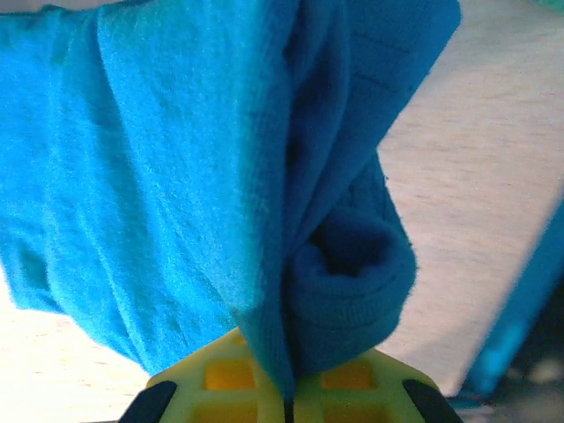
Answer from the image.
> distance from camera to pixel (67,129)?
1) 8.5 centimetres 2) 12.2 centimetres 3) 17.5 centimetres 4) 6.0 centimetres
3
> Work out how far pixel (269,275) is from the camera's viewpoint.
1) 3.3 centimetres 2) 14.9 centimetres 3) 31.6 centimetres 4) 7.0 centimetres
4
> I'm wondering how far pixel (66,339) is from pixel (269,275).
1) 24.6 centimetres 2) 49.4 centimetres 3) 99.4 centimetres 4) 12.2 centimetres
1
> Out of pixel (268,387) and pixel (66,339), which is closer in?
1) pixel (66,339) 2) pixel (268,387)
2
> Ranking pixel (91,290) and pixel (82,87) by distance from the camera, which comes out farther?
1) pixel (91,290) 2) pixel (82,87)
1
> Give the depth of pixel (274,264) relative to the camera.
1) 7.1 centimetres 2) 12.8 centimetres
1
